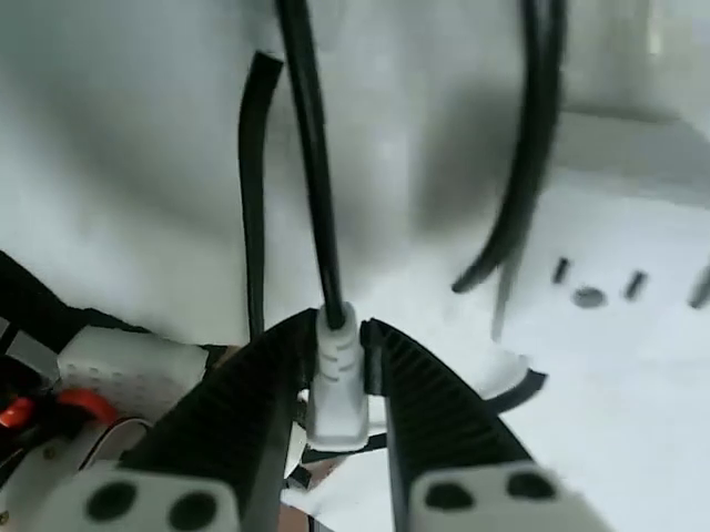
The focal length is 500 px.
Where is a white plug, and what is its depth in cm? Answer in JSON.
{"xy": [338, 407], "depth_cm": 12.6}
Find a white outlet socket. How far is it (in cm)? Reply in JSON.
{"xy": [622, 213], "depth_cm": 8.1}
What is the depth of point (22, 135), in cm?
13.4
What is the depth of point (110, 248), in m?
0.157
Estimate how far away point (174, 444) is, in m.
0.086
